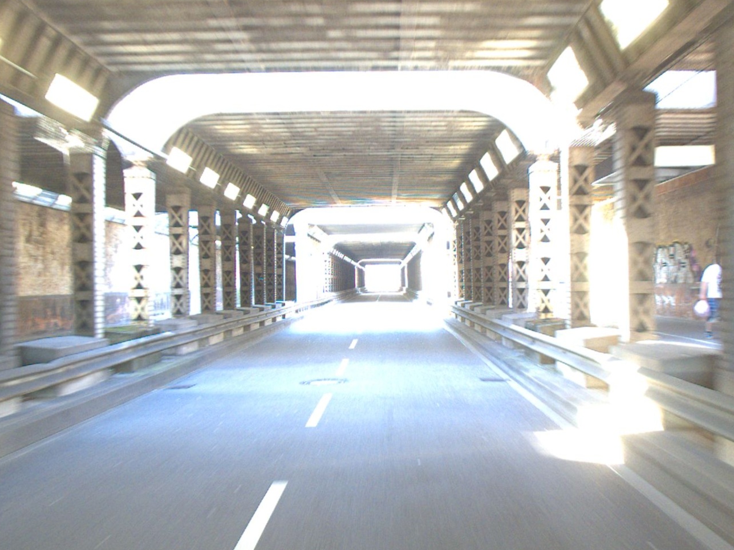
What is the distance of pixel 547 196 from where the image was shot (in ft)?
57.7

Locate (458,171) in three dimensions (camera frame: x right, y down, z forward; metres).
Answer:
(2.88, -3.07, 28.74)

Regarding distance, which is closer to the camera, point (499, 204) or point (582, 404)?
point (582, 404)

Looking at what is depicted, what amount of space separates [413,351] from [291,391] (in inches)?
275

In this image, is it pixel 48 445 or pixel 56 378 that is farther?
pixel 56 378

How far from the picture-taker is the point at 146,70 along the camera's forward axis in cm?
1424

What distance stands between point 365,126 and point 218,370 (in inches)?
234

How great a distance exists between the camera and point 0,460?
29.2ft

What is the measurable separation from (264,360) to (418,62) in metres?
7.92

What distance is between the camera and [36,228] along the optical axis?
95.4 ft

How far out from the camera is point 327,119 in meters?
19.0

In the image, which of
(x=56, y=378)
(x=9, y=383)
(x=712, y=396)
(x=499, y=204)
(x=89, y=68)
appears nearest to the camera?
(x=712, y=396)

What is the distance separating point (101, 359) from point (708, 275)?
1258 centimetres

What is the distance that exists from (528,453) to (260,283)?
26.5 meters

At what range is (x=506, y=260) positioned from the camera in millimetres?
24209

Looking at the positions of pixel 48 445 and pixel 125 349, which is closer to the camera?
pixel 48 445

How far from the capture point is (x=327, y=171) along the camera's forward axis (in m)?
28.2

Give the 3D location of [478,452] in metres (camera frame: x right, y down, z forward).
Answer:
(1.03, 1.58, 8.50)

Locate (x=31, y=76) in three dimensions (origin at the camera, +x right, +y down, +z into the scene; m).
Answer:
(-4.16, -2.36, 11.67)

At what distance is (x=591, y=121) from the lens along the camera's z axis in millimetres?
14388

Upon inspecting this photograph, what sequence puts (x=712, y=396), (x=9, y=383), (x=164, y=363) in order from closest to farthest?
(x=712, y=396) → (x=9, y=383) → (x=164, y=363)

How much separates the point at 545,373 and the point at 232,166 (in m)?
14.5

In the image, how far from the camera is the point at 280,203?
37.4 m
